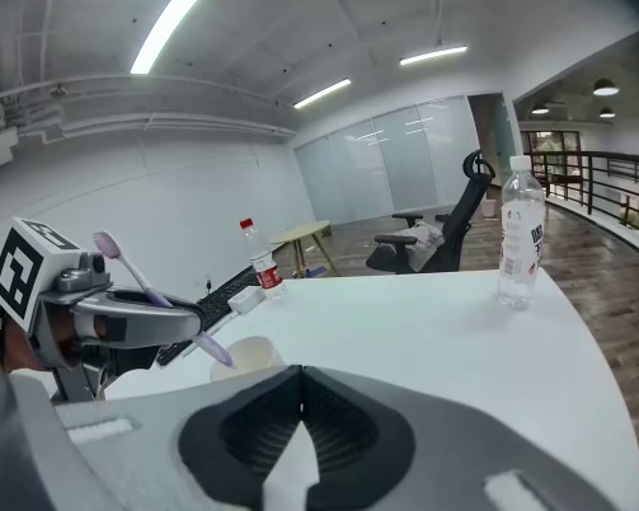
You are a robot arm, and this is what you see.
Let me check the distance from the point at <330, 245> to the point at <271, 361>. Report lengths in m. 3.36 meters
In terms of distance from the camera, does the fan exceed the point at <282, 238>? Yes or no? not in frame
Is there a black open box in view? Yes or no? no
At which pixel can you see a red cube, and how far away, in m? not in view
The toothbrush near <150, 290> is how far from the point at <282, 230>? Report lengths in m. 4.38 meters
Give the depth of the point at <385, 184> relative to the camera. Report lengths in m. 4.41 meters
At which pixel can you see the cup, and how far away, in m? <250, 357>, 0.20 meters
